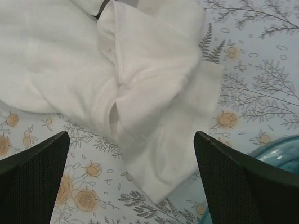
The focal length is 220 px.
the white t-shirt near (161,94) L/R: Right
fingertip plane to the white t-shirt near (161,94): 7.3 centimetres
